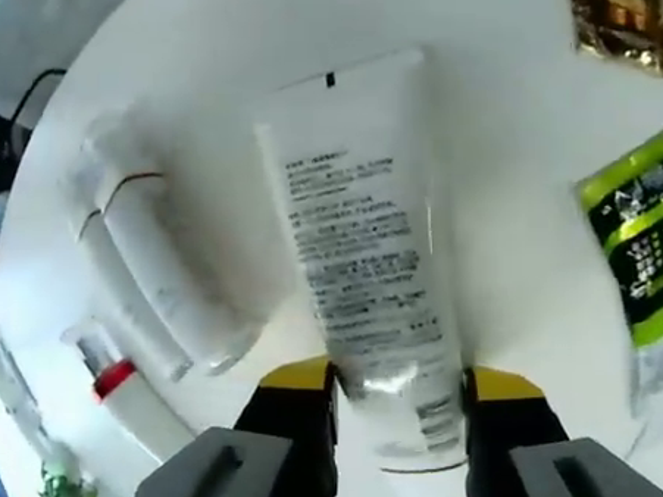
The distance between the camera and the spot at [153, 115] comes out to 12.3 centimeters.
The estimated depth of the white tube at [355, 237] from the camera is 9.0 centimeters.
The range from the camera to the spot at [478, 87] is 8.7 centimeters.
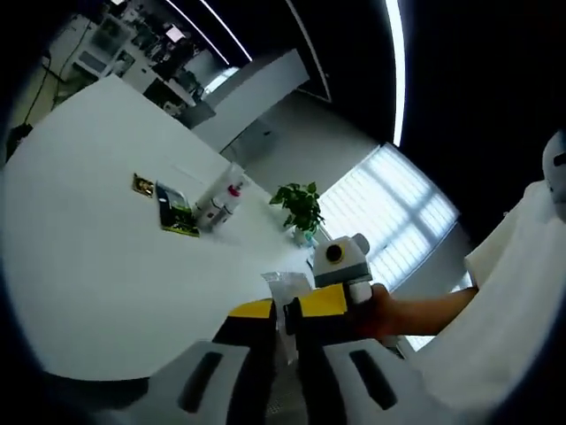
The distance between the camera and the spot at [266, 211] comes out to 129.9 centimeters.
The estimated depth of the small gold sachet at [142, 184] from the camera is 34.6 centimeters.
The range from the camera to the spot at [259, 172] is 334.5 centimeters.
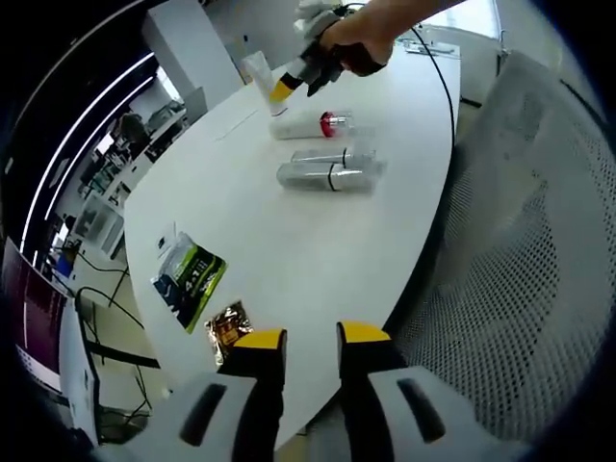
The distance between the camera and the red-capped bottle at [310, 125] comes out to 32.6 centimeters.
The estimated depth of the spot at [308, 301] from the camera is 19.7 centimeters.
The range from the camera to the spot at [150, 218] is 43.1 centimeters.
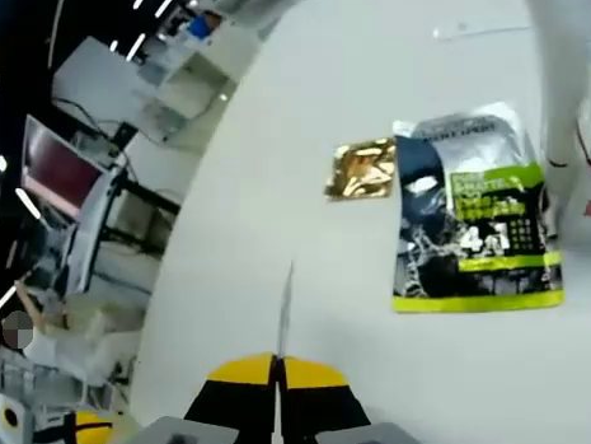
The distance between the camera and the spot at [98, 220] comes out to 41.5 centimeters.
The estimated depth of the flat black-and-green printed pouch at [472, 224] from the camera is 15.1 centimeters.
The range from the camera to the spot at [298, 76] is 40.8 centimeters.
